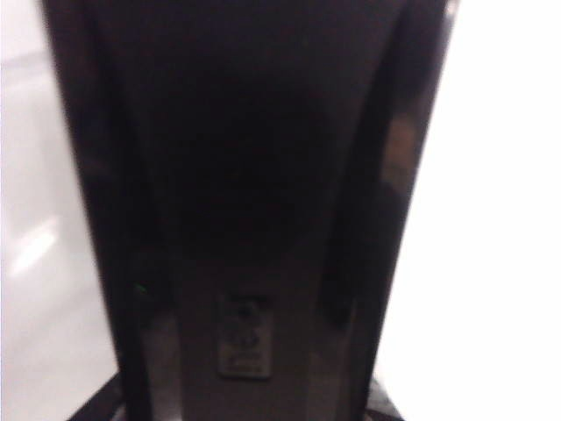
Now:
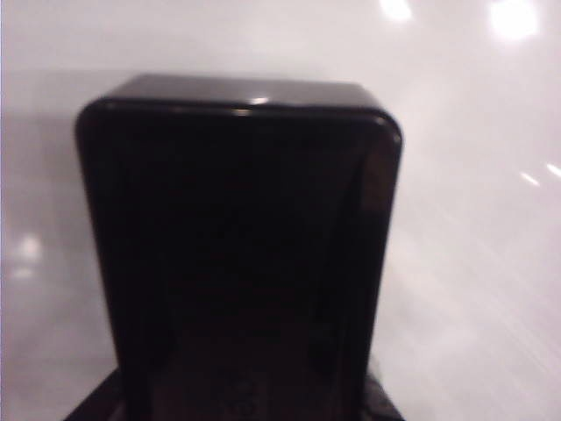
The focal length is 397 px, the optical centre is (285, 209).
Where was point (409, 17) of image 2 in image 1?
out of view
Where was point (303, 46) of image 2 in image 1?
out of view
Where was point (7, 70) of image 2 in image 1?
out of view
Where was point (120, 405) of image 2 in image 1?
on the gripper
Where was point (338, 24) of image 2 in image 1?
out of view
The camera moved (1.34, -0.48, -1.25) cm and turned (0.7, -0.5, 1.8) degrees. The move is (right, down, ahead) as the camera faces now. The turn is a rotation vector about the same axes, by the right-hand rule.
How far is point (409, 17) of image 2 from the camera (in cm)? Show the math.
Match in image 1: out of view, so can't triangulate
Depth ≈ 8.4 cm
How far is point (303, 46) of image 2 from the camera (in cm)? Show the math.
Match in image 1: out of view, so can't triangulate
Depth ≈ 8.1 cm
